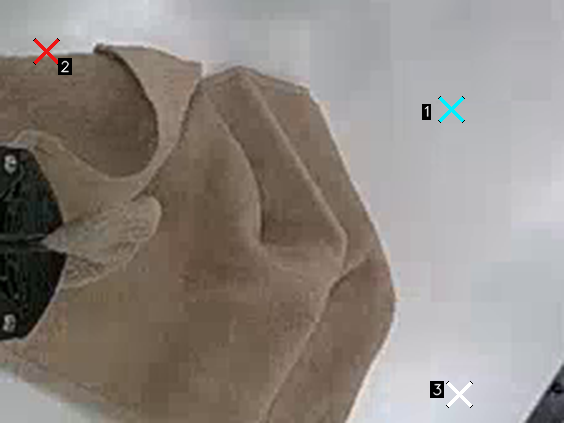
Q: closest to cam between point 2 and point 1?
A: point 2
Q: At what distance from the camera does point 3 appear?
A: around 50.5 centimetres
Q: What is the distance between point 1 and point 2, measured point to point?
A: around 39.8 centimetres
